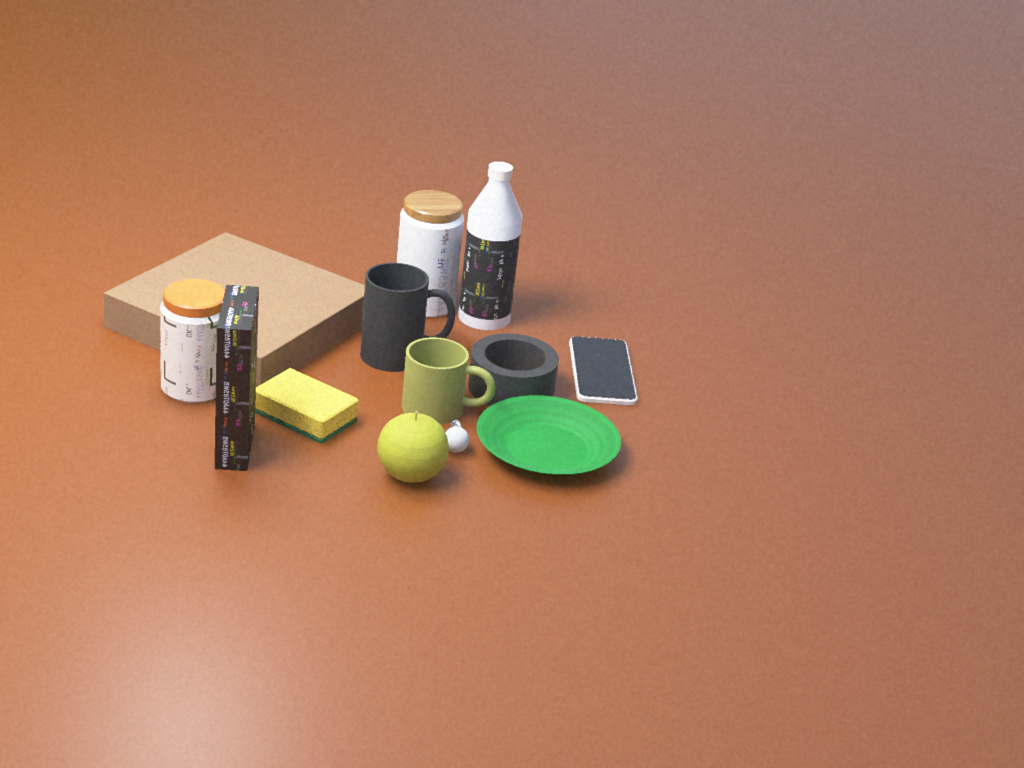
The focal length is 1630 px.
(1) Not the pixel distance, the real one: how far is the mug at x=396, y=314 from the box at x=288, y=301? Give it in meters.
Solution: 0.16
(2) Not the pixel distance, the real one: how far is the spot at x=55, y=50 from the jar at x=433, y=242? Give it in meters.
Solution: 1.11
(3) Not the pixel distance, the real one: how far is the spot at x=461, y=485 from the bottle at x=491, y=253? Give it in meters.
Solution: 0.38
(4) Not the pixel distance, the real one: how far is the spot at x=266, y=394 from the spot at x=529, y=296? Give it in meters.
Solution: 0.48
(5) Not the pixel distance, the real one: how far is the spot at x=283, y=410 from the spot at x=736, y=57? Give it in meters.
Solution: 1.65
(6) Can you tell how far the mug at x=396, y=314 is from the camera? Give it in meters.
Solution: 1.97
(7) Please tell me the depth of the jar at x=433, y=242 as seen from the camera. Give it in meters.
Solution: 2.08
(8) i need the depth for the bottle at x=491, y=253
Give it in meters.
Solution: 2.07
